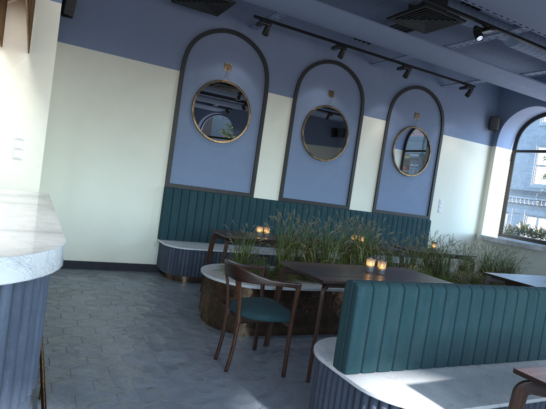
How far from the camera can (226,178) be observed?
262 inches

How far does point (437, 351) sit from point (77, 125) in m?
4.78

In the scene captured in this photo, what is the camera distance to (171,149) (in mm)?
6228

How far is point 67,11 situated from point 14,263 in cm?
490

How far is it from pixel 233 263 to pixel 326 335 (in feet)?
5.56

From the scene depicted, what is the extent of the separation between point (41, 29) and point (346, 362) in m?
3.65

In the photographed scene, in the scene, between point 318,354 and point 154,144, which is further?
point 154,144

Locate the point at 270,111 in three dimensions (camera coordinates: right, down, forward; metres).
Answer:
(-0.04, -1.35, 6.84)

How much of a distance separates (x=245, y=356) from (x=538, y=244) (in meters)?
6.44

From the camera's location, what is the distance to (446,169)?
854cm

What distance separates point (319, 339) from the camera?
4480 millimetres

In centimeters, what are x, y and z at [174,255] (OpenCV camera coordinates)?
(-123, 65, 593)

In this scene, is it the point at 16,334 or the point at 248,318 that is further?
the point at 248,318

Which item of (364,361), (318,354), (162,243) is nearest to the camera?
(364,361)

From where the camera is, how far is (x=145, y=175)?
6.14 m

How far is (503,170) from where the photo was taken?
29.7 feet

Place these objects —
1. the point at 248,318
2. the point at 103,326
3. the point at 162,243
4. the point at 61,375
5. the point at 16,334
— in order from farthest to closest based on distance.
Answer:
the point at 162,243, the point at 103,326, the point at 248,318, the point at 61,375, the point at 16,334

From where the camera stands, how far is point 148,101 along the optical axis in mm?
6052

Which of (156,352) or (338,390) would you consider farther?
(156,352)

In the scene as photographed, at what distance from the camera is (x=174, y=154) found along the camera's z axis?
6.28m

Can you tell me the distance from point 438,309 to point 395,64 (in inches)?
231

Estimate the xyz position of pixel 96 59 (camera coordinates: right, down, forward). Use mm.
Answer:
(-2138, -1758, 5720)

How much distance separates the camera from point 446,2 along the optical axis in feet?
17.1
